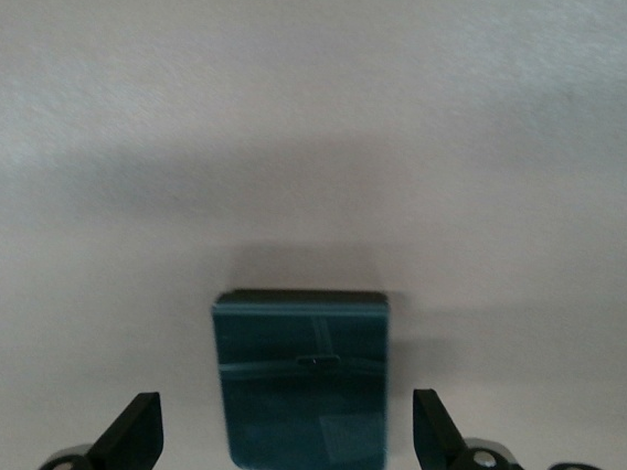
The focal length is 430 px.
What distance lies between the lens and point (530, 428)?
0.184 meters

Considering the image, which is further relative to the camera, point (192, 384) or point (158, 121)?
point (192, 384)

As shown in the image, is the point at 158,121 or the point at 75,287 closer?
the point at 158,121

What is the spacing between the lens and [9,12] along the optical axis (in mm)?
167

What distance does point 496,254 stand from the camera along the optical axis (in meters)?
0.166

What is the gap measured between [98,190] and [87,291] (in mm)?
49

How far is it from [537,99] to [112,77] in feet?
0.523

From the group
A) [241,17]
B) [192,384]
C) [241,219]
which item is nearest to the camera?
[241,17]

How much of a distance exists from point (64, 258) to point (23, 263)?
0.021 m

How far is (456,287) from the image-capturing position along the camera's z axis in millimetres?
172

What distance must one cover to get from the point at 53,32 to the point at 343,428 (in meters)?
0.197

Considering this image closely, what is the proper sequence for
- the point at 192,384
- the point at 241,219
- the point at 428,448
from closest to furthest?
the point at 428,448
the point at 241,219
the point at 192,384

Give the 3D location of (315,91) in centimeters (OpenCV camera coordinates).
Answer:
(0.1, -5.3, 15.9)

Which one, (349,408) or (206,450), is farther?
(206,450)

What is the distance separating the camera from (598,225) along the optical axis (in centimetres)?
15.8

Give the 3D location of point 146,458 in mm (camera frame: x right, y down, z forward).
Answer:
(-53, 71, 134)

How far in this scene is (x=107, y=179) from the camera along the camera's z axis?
0.179 meters

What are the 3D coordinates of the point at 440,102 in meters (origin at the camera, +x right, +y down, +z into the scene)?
(0.046, -0.048, 0.154)

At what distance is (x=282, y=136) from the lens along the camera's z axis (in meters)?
0.165

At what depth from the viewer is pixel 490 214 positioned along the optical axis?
0.162 m

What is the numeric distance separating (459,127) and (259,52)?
7.8cm

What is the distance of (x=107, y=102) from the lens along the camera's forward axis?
0.560 ft

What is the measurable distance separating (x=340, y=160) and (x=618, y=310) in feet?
0.408
